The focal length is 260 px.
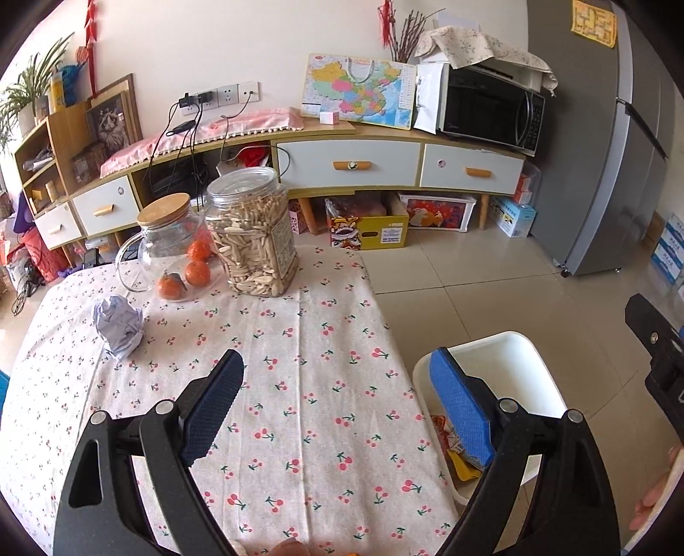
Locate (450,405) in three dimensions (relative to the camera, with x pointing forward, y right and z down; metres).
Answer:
(0.086, 0.043, 0.046)

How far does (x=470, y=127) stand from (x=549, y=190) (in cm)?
53.7

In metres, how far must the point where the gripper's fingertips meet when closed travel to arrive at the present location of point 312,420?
0.139

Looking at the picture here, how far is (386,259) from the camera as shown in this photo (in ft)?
2.960

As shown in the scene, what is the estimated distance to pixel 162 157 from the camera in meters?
0.674

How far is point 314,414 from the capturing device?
0.232 m

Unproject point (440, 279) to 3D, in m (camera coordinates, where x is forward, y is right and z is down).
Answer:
(0.833, 0.344, -0.010)

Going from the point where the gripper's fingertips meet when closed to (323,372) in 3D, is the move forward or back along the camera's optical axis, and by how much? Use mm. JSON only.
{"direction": "forward", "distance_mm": 136}

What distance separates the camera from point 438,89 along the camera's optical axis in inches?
24.08

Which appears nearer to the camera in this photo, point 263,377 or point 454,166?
point 263,377

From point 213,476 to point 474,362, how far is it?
394 millimetres

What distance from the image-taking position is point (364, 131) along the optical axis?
2.544ft

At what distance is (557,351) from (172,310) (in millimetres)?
994

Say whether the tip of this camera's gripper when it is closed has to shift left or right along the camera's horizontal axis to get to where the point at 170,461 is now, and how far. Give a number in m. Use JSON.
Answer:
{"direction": "left", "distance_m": 0.042}

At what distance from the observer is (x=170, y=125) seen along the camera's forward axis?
2.634ft

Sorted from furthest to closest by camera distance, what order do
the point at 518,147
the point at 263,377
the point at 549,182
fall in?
the point at 549,182 → the point at 518,147 → the point at 263,377

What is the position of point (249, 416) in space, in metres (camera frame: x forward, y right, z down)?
(0.228, -0.086, 0.133)

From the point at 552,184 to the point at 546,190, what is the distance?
4.7 centimetres

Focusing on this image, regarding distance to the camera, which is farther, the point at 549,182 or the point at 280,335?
the point at 549,182

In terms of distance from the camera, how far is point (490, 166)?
32.32 inches

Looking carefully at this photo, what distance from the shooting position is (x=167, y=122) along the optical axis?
794mm

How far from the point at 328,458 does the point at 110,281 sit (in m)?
0.481

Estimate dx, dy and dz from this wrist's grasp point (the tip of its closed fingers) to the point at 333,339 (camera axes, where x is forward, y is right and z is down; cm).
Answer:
(16.7, -0.3, 3.0)

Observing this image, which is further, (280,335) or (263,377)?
(280,335)

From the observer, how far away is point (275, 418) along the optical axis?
0.228 m

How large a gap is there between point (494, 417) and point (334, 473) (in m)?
0.185

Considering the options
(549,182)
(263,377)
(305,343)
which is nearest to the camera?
(263,377)
